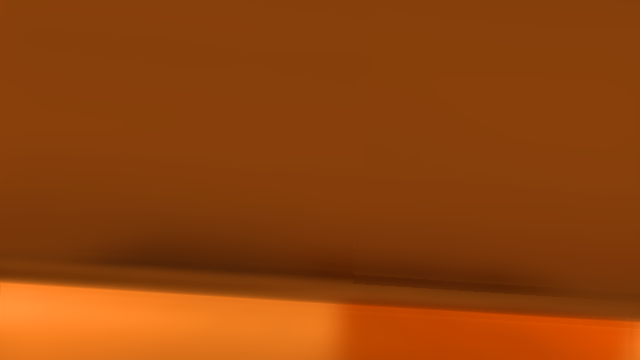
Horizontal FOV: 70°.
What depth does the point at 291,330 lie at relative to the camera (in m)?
0.101

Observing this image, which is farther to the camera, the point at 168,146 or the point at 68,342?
the point at 168,146

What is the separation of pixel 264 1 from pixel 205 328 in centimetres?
8.0

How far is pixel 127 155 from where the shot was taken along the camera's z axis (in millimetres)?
118

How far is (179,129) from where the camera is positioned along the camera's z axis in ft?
0.387

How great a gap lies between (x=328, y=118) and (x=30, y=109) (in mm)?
76

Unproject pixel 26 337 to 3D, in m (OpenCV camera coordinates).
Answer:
(-0.057, 0.031, 0.088)

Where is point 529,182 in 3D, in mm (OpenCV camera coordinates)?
(56, 1, 122)

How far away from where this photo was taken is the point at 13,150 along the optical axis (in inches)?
4.60

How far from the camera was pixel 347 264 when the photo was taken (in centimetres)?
12.3

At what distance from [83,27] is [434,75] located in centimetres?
9.0

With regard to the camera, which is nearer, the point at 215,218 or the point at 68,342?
the point at 68,342

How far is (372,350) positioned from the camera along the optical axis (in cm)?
9.4

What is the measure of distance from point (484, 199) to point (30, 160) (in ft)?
0.392

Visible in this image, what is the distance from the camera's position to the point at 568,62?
0.120 m

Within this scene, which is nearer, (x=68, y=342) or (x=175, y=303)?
(x=68, y=342)

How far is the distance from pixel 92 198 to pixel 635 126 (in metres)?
0.145

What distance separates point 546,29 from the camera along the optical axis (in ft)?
0.389

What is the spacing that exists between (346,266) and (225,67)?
0.061 metres

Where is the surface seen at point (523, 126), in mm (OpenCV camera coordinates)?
(54, -14, 121)

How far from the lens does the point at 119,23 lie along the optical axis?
0.376 feet
